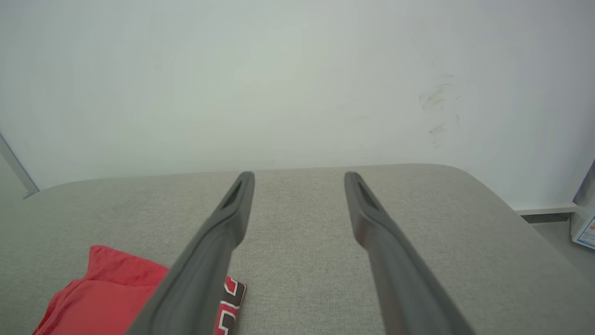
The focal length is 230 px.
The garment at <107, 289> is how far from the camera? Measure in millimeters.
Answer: The camera is 253 millimeters from the garment at <107, 289>.
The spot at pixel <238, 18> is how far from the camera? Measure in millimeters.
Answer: The camera is 557 millimeters from the spot at pixel <238, 18>.
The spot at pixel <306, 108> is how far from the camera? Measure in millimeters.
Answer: The camera is 638 millimeters from the spot at pixel <306, 108>.
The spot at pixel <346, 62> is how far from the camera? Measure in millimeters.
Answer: The camera is 582 millimeters from the spot at pixel <346, 62>.
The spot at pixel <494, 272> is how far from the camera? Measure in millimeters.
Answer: The camera is 263 millimeters from the spot at pixel <494, 272>.
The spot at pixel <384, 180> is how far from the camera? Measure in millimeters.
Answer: The camera is 455 millimeters from the spot at pixel <384, 180>.
